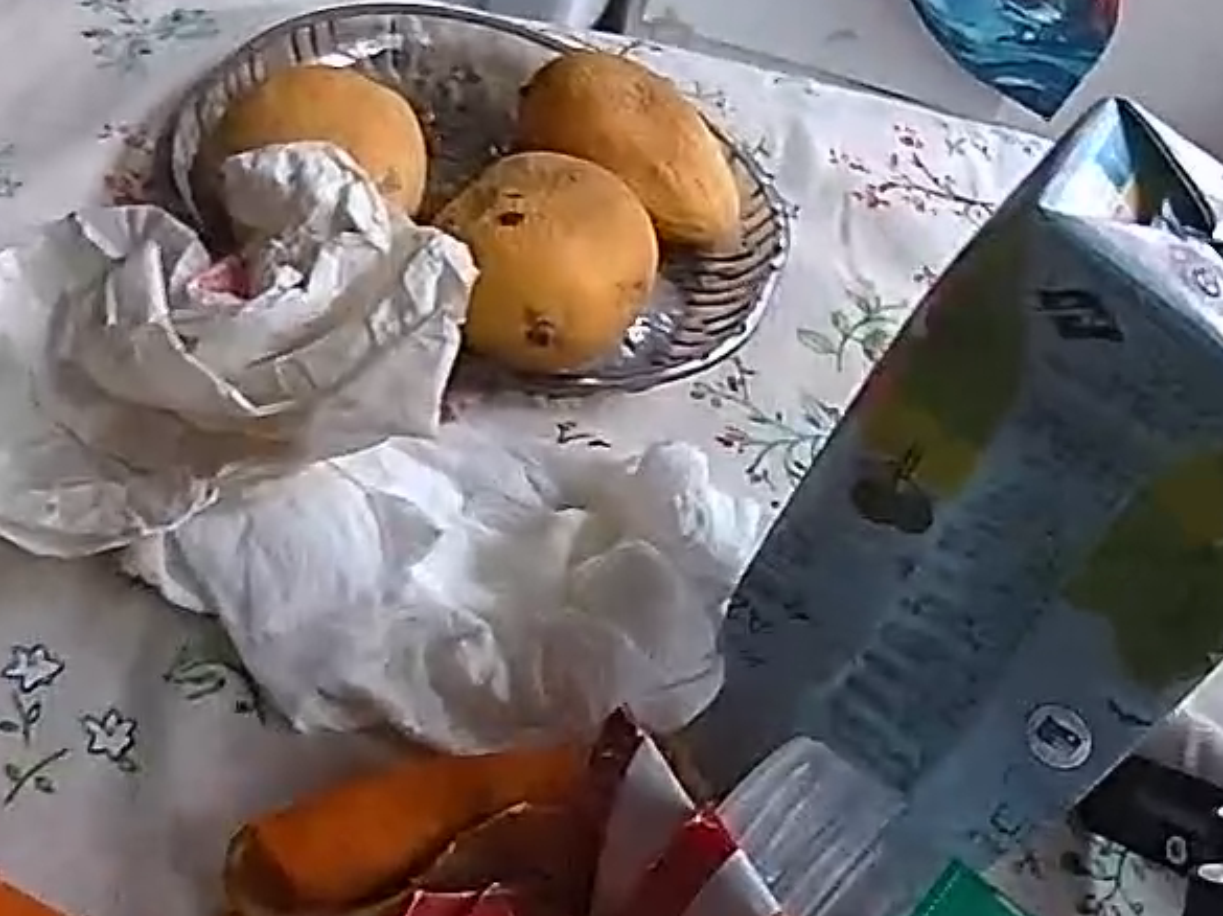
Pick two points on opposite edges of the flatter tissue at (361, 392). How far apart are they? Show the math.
Physical size ≈ 7.9 cm
Opposite edges: (228, 635), (448, 236)
Size in pixels = sqrt((448 - 228)^2 + (635 - 236)^2) = 456 px
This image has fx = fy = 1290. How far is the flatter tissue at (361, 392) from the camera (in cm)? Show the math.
Distance = focal length * physical size / size in pixels = 1290 * 7.9 / 456 = 22.3 cm
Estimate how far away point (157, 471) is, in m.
0.211
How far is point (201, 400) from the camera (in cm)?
20.5
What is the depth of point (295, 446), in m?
0.209
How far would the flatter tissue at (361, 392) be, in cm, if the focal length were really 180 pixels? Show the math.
Distance = focal length * physical size / size in pixels = 180 * 7.9 / 456 = 3.1 cm
